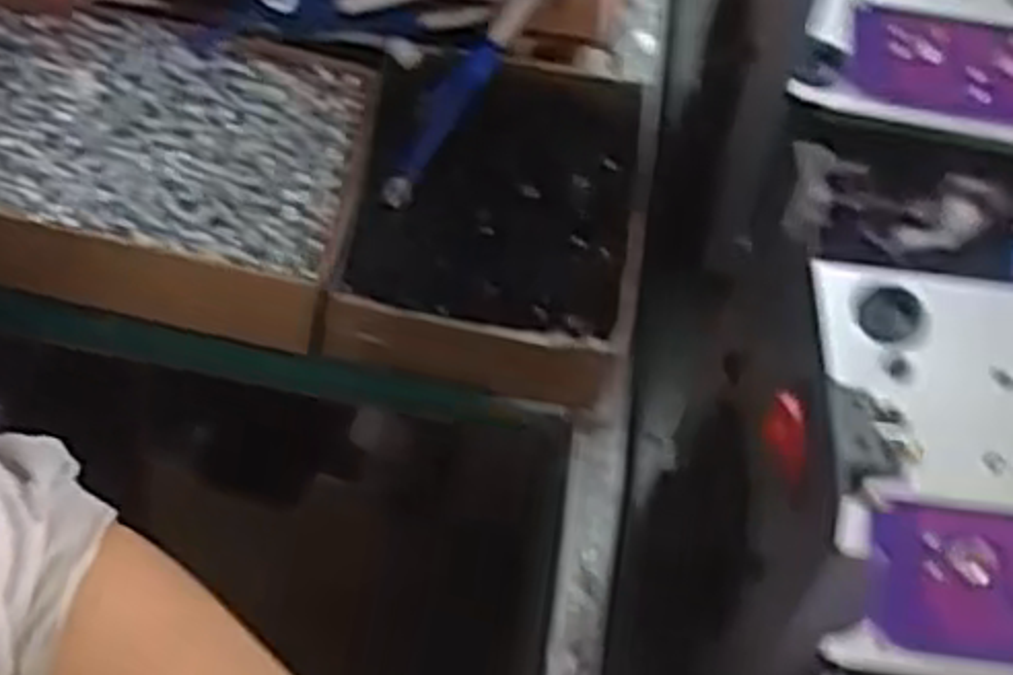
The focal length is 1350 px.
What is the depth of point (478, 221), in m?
0.619
